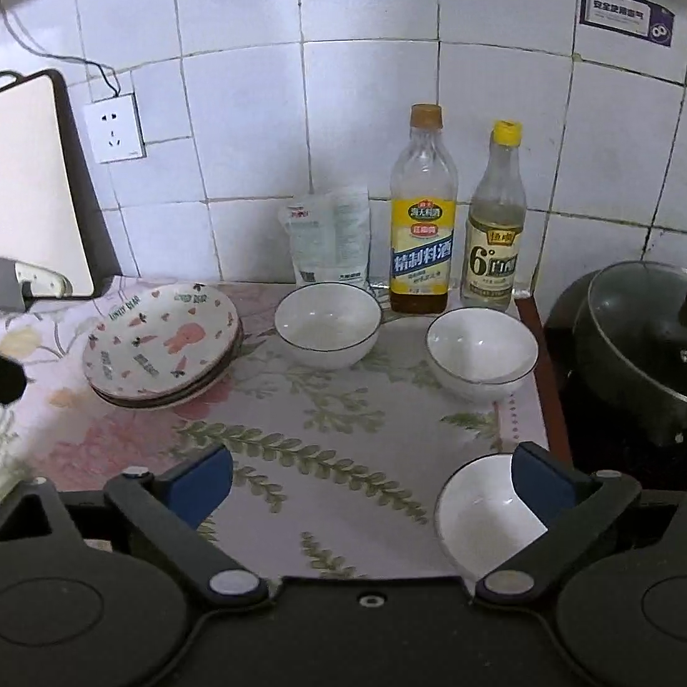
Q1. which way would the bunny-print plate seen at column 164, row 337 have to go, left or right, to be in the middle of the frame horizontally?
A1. right

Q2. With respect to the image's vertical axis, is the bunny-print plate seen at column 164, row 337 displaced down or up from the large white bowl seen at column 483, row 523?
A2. up

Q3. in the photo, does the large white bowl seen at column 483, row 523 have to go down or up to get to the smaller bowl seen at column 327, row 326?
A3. up

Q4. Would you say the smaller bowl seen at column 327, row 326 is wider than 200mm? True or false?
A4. False.

